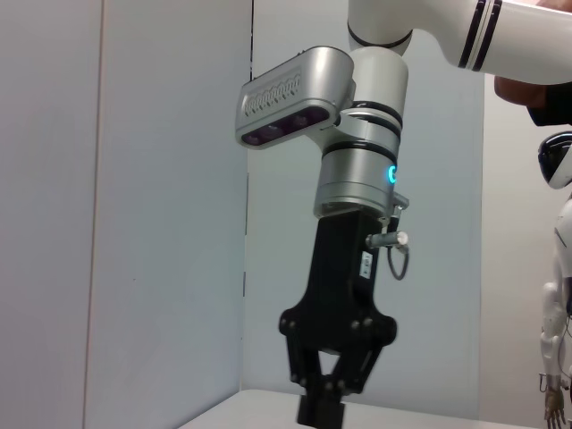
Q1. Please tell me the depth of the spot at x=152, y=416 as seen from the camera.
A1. Around 70.3 centimeters.

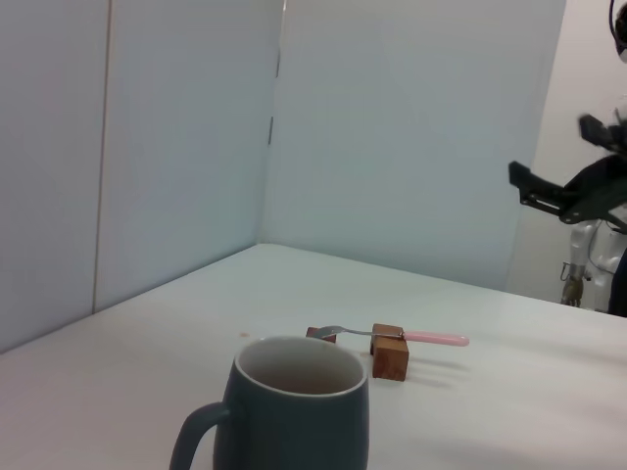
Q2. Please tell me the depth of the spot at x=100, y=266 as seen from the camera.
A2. Around 60.6 centimeters.

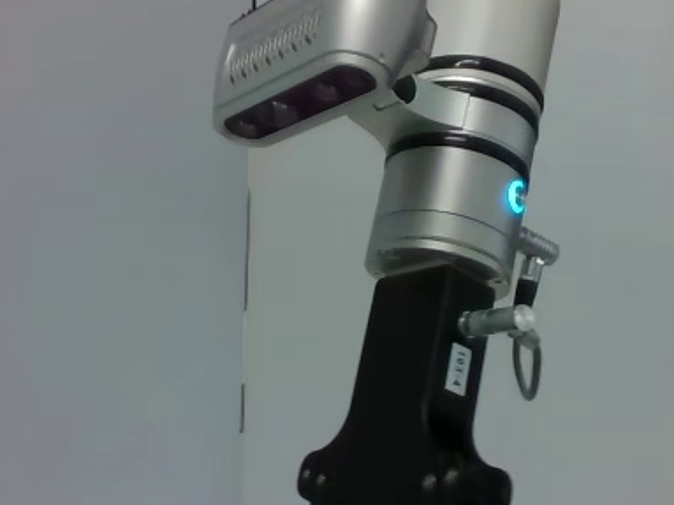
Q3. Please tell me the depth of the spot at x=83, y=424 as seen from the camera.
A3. Around 71.9 centimeters.

